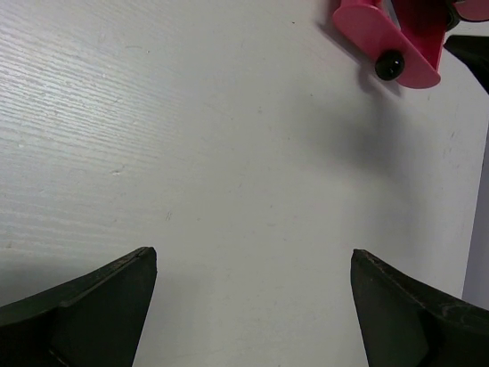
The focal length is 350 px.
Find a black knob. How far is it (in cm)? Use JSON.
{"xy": [390, 64], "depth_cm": 36.4}
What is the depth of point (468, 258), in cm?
69.2
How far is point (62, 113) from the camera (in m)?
0.207
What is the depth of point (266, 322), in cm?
33.8
